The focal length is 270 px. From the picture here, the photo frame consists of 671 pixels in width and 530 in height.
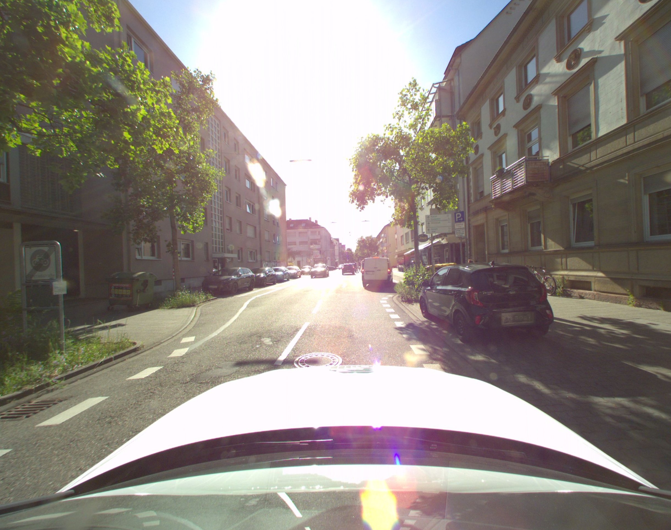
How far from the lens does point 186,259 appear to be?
19.6m

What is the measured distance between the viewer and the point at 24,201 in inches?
473

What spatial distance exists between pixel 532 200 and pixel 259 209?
2947 cm

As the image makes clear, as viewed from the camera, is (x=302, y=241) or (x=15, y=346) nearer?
(x=15, y=346)

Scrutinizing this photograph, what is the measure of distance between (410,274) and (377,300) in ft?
7.98

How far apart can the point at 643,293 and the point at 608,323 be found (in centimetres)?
264

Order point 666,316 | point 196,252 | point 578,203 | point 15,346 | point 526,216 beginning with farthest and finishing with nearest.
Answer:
point 196,252 > point 526,216 > point 578,203 > point 666,316 > point 15,346

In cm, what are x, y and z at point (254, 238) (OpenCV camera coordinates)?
(-968, -308, 3233)

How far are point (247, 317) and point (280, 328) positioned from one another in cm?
222

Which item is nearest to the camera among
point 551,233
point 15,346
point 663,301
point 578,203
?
point 15,346

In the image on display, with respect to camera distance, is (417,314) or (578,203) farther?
(578,203)

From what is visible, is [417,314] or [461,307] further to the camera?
[417,314]

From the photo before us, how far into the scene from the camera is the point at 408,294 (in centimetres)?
1097

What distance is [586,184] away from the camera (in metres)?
8.07

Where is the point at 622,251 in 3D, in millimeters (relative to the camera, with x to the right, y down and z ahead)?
(7964, -368, 7021)

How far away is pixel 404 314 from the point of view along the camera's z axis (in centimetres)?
806

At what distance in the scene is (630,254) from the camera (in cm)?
681

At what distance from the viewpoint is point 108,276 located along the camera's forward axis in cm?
1022

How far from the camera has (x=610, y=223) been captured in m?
7.38

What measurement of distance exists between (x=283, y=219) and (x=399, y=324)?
41486 millimetres

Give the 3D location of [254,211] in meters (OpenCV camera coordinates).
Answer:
(-9.76, -6.40, 32.57)

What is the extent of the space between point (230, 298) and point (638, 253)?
1615 cm

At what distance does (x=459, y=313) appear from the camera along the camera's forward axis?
200 inches
